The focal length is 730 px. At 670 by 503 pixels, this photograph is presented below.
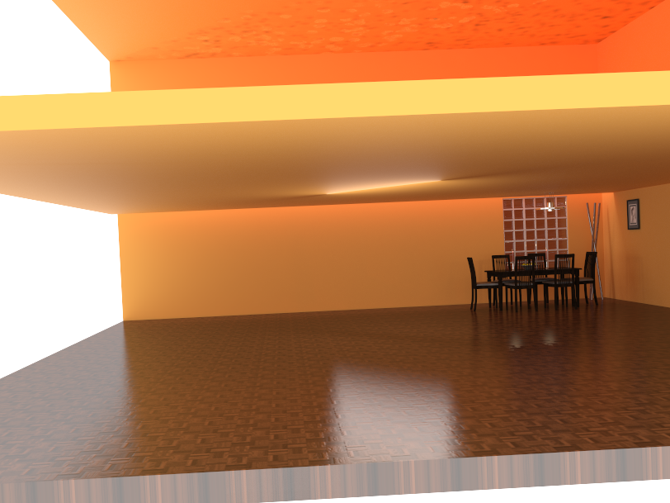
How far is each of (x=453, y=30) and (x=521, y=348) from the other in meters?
5.74

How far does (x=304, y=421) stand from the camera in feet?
14.9

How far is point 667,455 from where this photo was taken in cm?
374

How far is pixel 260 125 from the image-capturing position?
371 centimetres

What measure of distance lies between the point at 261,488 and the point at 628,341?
4.98m

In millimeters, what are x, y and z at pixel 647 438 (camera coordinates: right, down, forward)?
(1645, 984, 3898)

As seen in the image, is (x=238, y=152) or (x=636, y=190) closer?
(x=238, y=152)

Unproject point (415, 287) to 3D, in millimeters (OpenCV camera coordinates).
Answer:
(1326, 601, 12132)

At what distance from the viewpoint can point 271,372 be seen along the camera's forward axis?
6.38 meters

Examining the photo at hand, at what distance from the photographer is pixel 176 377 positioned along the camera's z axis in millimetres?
6318

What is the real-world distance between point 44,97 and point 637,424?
3629 millimetres

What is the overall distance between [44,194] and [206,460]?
436 cm

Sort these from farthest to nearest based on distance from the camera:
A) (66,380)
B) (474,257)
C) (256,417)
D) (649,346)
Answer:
1. (474,257)
2. (649,346)
3. (66,380)
4. (256,417)

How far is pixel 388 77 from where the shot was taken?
12.1 m

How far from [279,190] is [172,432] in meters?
4.12

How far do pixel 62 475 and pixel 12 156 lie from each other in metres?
1.96

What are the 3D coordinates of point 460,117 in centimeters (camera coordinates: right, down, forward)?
(64, -69, 380)

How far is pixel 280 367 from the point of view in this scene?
6626 mm

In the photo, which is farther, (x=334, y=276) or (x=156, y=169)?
(x=334, y=276)

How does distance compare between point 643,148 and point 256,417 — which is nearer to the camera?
point 256,417

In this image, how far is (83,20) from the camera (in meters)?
9.62

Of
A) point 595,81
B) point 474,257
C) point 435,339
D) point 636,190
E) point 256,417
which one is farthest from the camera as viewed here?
point 474,257

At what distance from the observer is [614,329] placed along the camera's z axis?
8235 mm
